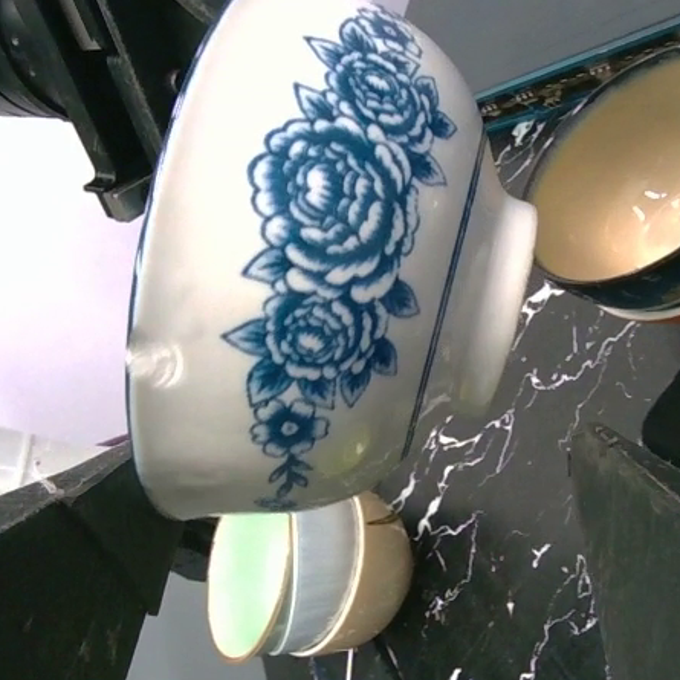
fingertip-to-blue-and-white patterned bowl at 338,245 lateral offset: left: 3 millimetres
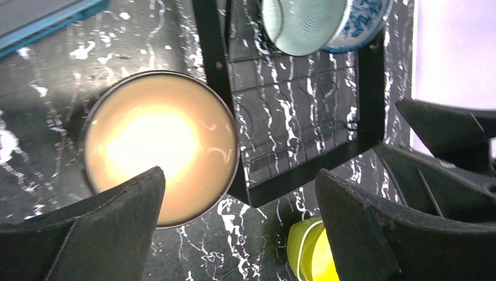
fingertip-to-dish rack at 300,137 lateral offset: right: 93 millimetres
